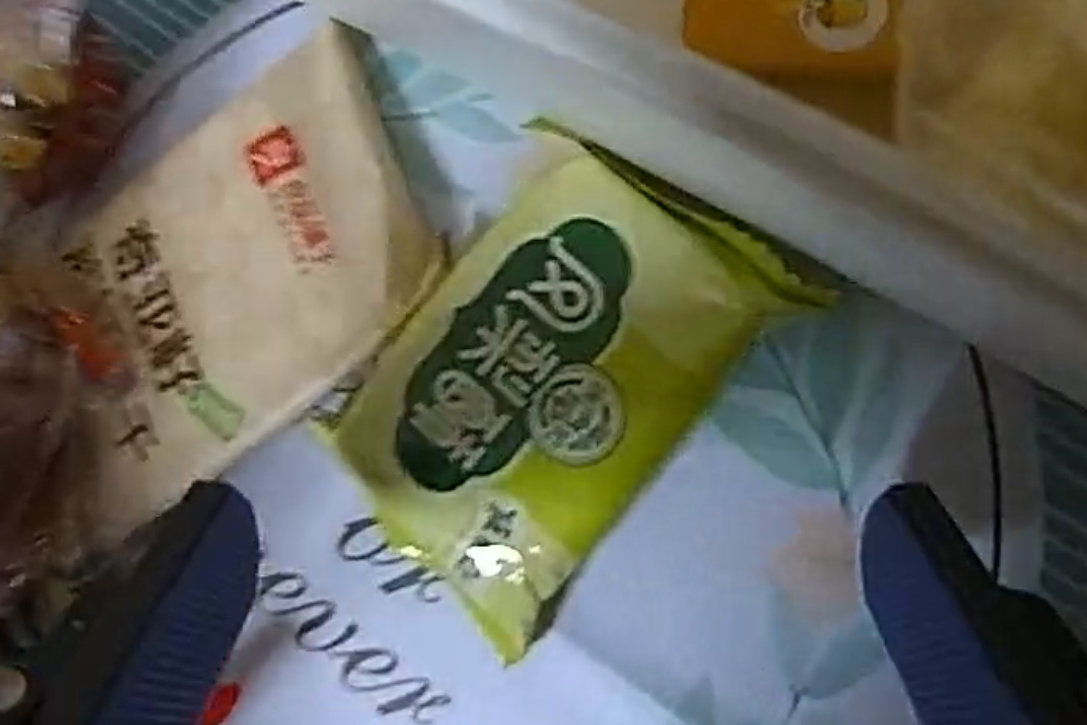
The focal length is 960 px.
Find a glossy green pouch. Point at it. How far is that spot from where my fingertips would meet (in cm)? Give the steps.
Where the fingertips would meet: at (568, 499), depth ~ 12.9 cm
Glossy green pouch: at (556, 348), depth ~ 13.9 cm
Forward = object depth - fingertip depth = 13.9 - 12.9 = 1.0 cm
Right of the fingertips ~ -0.2 cm
Down from the fingertips ~ -2.0 cm
Straight-line distance = sqrt(forward**2 + right**2 + down**2) = sqrt(1.0**2 + (-0.2)**2 + (-2.0)**2) = 2.2 cm
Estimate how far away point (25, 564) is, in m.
0.155
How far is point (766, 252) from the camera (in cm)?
13.5
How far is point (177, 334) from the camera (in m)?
0.161
